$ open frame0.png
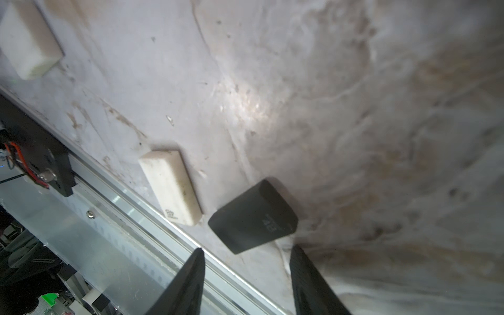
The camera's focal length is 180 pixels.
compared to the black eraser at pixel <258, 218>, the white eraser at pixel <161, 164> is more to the left in this shot.
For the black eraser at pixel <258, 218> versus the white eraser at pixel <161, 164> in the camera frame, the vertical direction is down.
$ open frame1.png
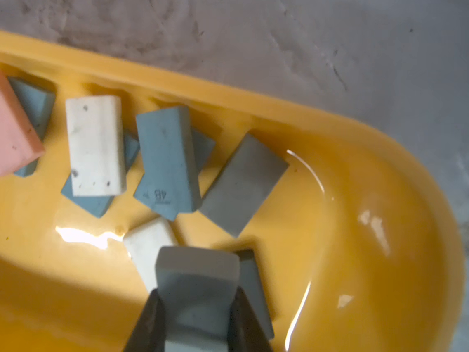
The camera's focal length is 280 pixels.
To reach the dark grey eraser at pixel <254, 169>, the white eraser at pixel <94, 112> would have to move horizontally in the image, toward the right.
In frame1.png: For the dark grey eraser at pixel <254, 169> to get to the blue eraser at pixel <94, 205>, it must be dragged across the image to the left.
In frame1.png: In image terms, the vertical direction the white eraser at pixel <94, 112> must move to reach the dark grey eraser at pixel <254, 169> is down.
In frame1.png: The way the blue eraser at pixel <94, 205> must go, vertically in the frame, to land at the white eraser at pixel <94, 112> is up.
